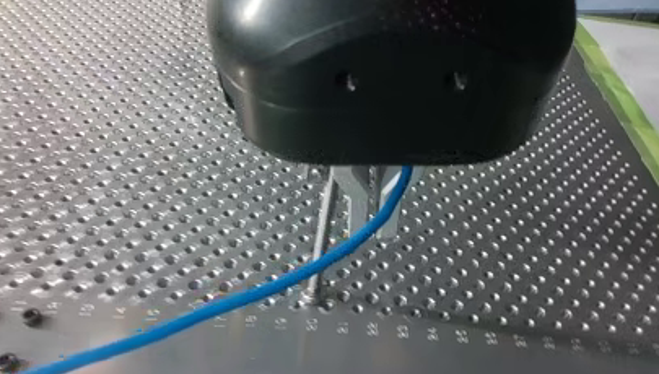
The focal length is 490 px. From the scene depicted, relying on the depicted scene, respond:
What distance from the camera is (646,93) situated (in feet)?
2.086

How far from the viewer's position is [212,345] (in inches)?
11.69

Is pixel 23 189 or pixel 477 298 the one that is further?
pixel 23 189

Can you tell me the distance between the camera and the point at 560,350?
12.75 inches

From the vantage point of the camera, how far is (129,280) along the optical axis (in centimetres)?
32.8

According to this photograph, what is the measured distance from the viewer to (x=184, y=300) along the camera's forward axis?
31.9 cm

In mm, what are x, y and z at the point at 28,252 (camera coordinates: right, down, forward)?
(-201, 44, 333)

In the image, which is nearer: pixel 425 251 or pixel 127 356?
pixel 127 356

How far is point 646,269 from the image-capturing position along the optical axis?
1.279 ft

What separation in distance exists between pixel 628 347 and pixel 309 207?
0.248 m

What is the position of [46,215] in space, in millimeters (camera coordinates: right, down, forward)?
(-204, 21, 359)

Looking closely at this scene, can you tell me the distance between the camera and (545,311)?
347 mm

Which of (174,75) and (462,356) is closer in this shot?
(462,356)

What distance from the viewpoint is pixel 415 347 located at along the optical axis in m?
0.312

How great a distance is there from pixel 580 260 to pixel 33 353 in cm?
38.4

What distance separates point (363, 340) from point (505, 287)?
0.122 metres

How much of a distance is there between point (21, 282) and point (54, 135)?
0.521 ft

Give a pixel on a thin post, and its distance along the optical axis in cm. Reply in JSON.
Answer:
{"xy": [321, 238], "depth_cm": 29.4}
